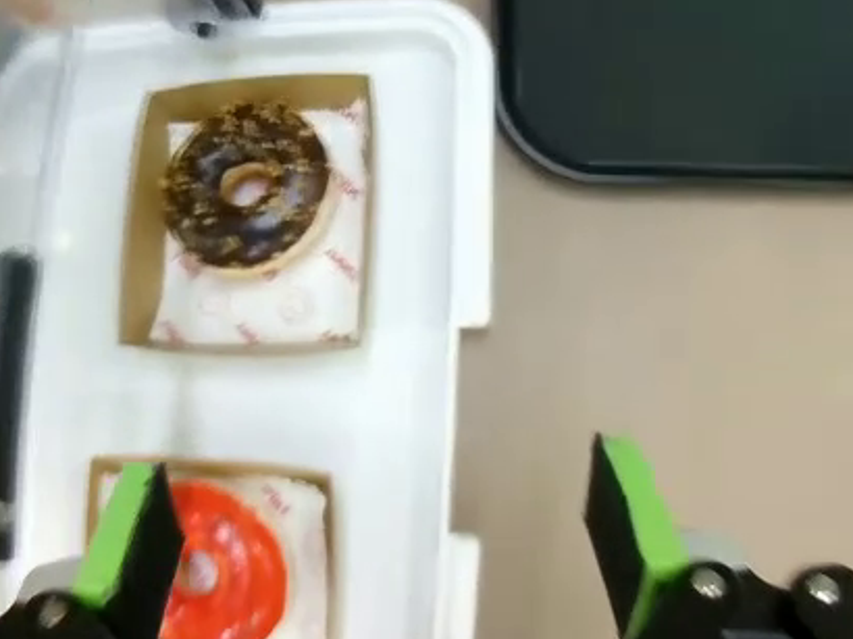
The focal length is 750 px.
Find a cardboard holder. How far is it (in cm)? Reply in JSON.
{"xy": [315, 92], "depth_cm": 40.5}
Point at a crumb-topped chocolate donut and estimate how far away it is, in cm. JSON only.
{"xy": [246, 182], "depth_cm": 39.5}
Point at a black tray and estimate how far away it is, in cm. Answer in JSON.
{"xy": [704, 15], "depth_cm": 38.6}
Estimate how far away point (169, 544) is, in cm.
13.3
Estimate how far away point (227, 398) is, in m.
0.393
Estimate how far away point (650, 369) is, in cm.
35.0
